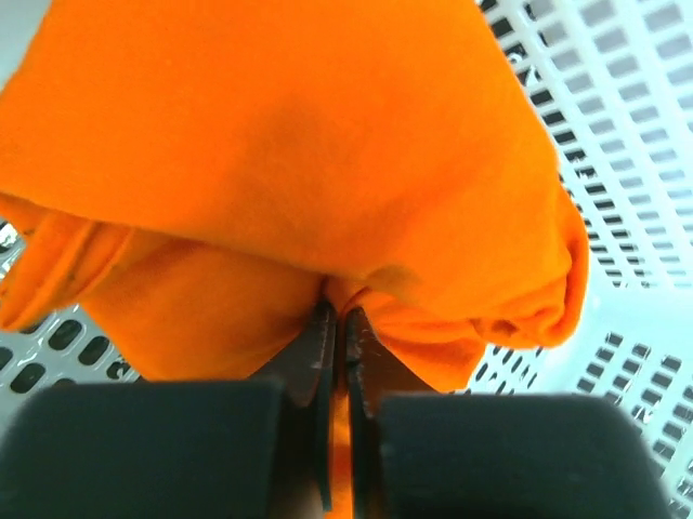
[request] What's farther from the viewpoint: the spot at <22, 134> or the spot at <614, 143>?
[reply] The spot at <614, 143>.
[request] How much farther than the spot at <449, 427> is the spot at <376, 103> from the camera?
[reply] 6.9 cm.
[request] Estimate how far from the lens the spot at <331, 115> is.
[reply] 9.9 cm.
